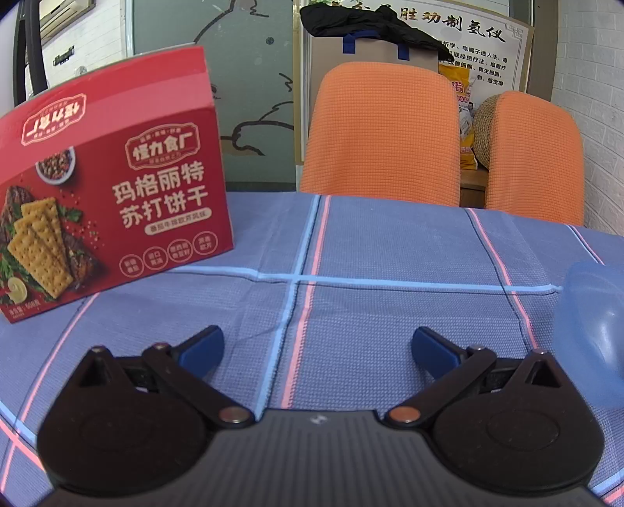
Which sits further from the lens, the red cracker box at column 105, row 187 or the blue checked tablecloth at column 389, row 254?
the blue checked tablecloth
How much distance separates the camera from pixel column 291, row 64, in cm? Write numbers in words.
ninety-six centimetres
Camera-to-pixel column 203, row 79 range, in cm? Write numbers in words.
fifteen centimetres
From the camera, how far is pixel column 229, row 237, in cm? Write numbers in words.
twenty centimetres
